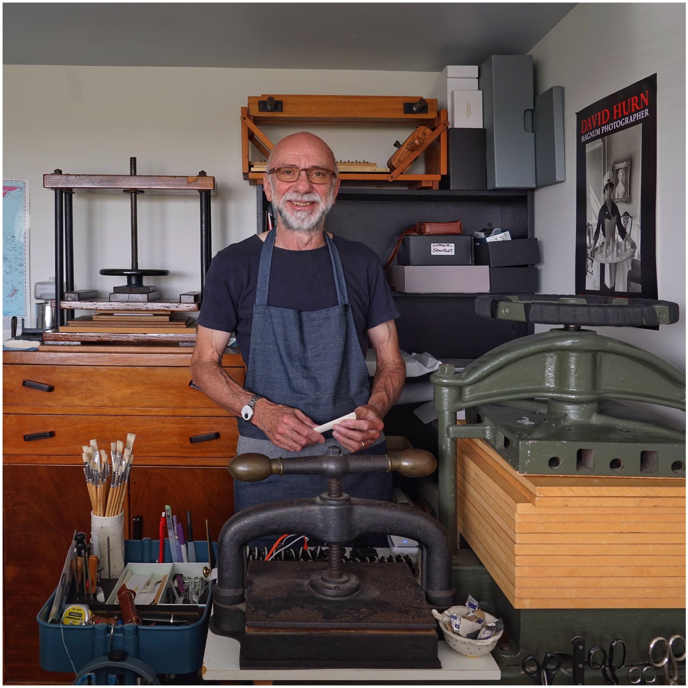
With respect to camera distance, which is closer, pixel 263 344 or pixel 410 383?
pixel 263 344

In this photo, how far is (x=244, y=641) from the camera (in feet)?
3.55

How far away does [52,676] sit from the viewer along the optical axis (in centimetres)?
274

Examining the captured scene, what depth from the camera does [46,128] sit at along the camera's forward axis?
346cm

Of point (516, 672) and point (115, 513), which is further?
point (115, 513)

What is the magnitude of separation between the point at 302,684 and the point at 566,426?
668mm

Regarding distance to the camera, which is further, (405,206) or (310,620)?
(405,206)

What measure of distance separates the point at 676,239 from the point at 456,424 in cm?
106

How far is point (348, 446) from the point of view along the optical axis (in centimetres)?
162

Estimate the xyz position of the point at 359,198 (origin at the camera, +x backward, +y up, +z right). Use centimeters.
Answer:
(-337, 74, 8)

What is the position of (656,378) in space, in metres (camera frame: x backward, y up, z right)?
(-1.31, -0.07, 0.62)

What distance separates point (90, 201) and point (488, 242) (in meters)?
2.08

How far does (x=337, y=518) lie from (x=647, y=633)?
585 mm

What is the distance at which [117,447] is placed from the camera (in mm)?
1783

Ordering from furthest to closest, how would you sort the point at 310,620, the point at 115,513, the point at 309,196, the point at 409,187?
1. the point at 409,187
2. the point at 309,196
3. the point at 115,513
4. the point at 310,620

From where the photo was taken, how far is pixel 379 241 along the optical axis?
350 centimetres

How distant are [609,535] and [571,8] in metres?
2.34

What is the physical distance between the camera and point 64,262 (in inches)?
132

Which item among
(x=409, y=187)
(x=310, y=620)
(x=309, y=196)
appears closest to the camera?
(x=310, y=620)

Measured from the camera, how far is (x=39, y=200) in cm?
349

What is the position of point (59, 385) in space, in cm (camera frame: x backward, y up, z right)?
(-290, -18, -124)

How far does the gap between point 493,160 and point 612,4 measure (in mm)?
849

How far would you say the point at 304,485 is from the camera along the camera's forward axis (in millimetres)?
2049
